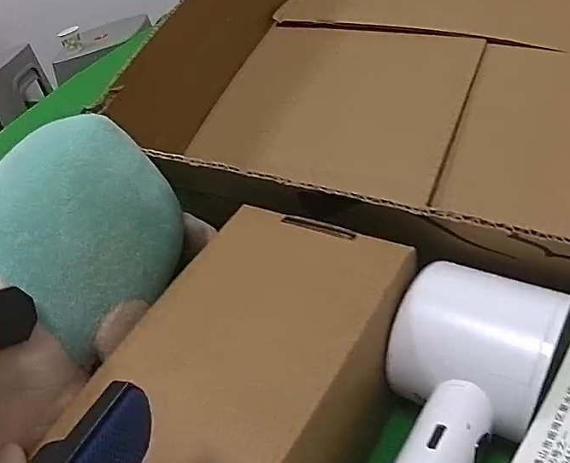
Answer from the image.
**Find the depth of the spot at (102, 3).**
1828 millimeters

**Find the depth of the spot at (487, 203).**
241 millimeters

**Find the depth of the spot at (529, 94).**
268 millimeters

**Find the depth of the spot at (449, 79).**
292 millimeters

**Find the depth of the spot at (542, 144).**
248 millimeters

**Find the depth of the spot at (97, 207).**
188 millimeters

